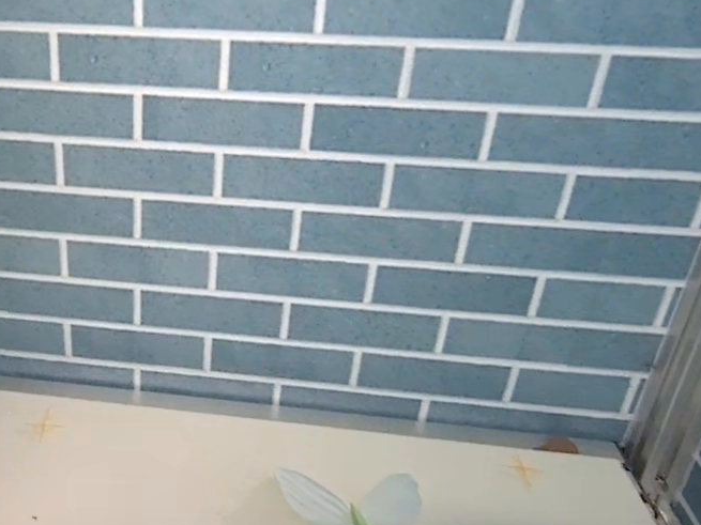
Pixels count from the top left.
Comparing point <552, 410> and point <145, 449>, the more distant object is point <552, 410>.
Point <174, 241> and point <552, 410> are 34 centimeters apart.
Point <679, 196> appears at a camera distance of 61 centimeters.
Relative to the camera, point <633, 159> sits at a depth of 59 centimeters.
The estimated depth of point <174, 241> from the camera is 58 centimeters.
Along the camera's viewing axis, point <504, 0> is 51 centimeters out.
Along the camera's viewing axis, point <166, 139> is 53 centimeters out.
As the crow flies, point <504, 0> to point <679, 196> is 19 centimeters.
